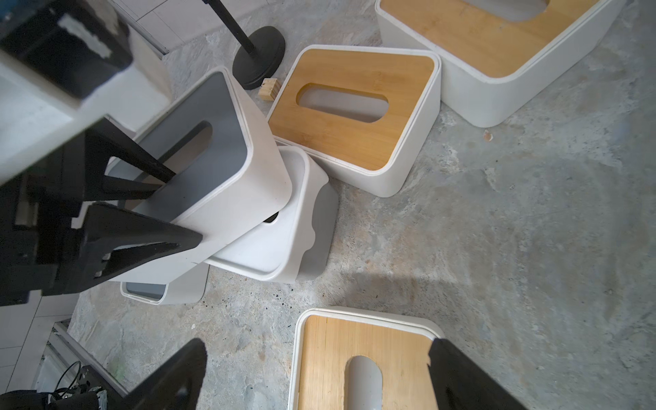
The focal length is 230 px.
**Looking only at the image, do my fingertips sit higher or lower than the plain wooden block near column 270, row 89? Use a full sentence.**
In the image, the fingertips appear lower than the plain wooden block near column 270, row 89.

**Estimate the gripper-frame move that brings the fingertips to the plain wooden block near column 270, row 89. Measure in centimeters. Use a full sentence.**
Expressed in the hand's own frame, the displacement to the plain wooden block near column 270, row 89 is 8.4 cm left, 9.6 cm up and 37.1 cm forward.

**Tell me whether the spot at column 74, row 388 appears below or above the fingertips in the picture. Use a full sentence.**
In the picture, the spot at column 74, row 388 is below the fingertips.

